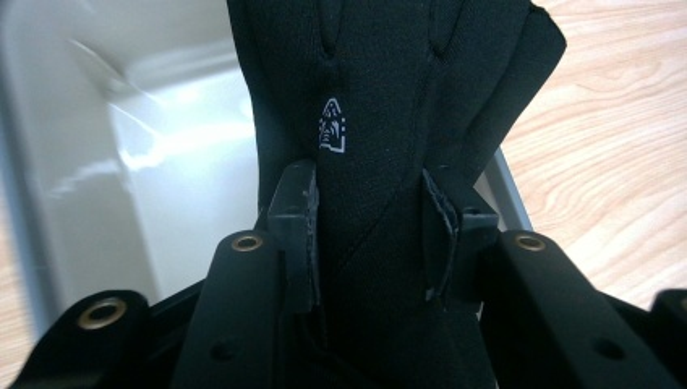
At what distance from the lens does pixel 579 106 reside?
0.873ft

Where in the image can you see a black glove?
[381, 106]

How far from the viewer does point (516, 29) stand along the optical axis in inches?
3.39

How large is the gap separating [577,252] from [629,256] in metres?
0.041

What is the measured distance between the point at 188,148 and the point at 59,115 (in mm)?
67

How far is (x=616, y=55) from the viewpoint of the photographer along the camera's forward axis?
277mm

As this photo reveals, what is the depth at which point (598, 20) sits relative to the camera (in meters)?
0.280

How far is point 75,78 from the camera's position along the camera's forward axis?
7.66 inches

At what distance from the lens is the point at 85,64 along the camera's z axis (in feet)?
0.657

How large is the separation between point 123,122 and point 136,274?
97 mm

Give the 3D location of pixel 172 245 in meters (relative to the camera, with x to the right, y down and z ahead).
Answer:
(-0.105, 0.031, 0.215)

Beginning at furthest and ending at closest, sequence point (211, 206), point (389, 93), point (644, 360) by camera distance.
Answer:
point (211, 206) → point (389, 93) → point (644, 360)

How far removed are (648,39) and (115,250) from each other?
16.41 inches

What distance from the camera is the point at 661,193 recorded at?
0.263 m

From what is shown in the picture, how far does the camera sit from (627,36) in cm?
28.1

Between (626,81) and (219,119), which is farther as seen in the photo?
(626,81)

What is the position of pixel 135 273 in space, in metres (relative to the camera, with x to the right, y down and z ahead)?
(-0.124, 0.046, 0.207)

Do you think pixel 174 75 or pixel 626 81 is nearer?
pixel 174 75
